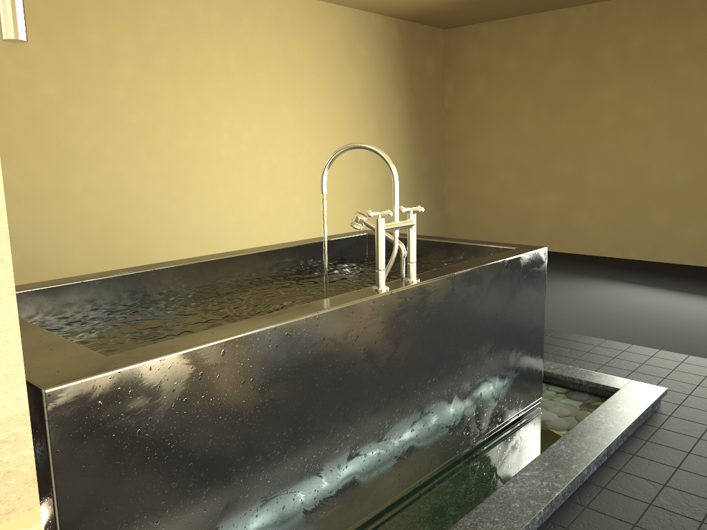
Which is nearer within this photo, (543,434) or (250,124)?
(543,434)

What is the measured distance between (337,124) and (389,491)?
4.90m

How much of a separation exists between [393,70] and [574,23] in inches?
78.3

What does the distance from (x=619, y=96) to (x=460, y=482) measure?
17.6 feet

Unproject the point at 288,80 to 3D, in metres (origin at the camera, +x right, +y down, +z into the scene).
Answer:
(-0.62, -1.68, 5.86)

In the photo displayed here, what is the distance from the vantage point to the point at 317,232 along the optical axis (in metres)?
6.34

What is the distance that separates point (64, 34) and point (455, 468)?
155 inches

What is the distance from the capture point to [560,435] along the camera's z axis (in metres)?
2.52

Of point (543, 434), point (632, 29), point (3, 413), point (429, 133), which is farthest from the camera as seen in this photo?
point (429, 133)

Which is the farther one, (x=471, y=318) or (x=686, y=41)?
(x=686, y=41)

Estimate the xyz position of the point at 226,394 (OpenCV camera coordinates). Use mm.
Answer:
(-305, 334, 1473)

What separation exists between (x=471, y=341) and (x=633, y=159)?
193 inches

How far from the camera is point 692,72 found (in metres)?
5.86

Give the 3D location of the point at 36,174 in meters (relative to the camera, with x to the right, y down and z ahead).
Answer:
(-2.21, -0.56, 4.27)

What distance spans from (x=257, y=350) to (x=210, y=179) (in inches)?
159

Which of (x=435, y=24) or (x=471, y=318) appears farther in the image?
(x=435, y=24)

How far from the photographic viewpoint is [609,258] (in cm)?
656

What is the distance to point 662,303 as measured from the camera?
4.63 meters

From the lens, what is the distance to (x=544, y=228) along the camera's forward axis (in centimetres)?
709

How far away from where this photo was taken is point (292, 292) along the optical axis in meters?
2.43

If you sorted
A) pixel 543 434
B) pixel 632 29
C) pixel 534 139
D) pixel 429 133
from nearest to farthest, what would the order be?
1. pixel 543 434
2. pixel 632 29
3. pixel 534 139
4. pixel 429 133

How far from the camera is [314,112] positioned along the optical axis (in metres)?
6.15

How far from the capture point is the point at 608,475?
7.30ft
